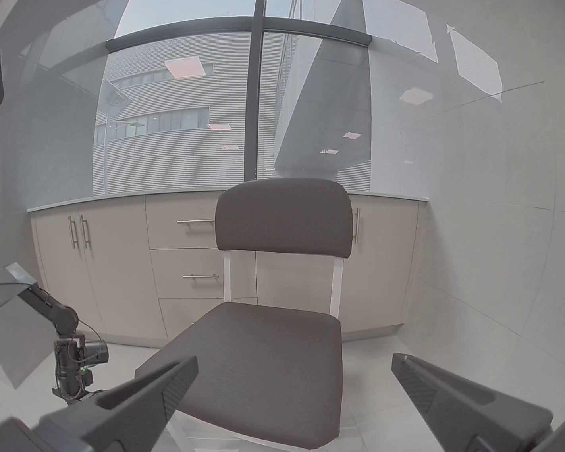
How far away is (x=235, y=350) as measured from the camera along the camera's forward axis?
0.358m

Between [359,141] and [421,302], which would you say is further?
[359,141]

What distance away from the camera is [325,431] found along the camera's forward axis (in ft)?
0.603

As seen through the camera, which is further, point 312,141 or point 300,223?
point 312,141

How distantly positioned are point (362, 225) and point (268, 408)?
76.3 centimetres

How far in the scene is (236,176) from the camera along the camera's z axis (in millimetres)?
1251

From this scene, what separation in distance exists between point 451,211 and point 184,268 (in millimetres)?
1135

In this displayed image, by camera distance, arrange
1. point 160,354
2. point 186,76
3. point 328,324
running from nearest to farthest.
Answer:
point 160,354
point 328,324
point 186,76

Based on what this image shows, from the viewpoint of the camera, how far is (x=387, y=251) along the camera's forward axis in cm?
86.5

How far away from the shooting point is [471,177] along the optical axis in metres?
0.599

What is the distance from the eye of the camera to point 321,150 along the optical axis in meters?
1.317

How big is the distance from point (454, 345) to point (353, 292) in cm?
50.9

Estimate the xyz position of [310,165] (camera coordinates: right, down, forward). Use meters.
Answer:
(0.177, -0.397, 1.318)

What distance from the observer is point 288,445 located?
7.28 inches

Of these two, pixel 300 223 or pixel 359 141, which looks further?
pixel 359 141

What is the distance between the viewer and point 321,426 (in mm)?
189

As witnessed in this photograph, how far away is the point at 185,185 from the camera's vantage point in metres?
1.229

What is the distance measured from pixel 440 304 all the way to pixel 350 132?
1.181 meters

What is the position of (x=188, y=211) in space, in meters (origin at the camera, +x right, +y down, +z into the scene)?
(-0.365, -0.064, 0.768)

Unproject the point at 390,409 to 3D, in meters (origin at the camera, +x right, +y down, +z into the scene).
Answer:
(0.414, 0.684, 0.529)

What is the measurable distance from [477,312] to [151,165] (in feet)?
6.008

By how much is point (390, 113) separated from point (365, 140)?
27.8 centimetres

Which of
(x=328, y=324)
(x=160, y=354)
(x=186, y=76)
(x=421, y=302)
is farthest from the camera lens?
(x=186, y=76)
